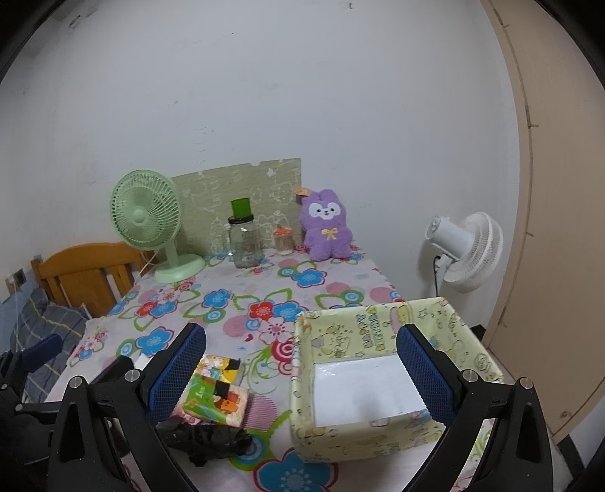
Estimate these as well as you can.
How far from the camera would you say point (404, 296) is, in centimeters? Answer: 90.1 cm
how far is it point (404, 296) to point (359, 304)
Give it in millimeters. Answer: 568 mm
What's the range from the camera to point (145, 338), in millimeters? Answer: 368 mm
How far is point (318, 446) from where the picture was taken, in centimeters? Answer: 13.2 cm
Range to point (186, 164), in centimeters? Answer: 64.0 cm
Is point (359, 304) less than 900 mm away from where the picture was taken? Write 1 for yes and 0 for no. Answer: 1
